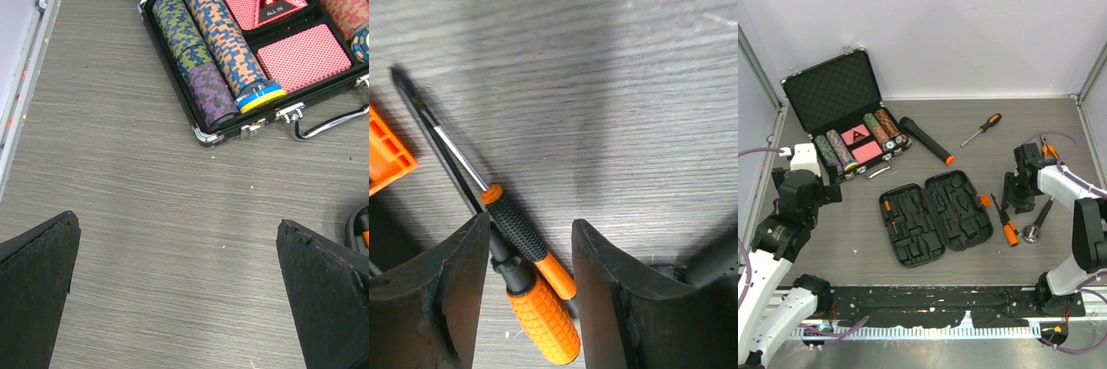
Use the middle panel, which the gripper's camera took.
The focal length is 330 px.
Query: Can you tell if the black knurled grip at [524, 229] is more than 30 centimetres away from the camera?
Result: Nope.
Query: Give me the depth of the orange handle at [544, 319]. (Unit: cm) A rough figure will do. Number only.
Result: 18
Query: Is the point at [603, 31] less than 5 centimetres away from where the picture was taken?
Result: Nope.
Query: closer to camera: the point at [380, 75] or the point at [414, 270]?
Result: point at [414, 270]
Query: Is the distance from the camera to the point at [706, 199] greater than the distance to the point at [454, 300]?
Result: Yep.
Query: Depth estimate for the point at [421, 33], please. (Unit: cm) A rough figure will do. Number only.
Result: 12
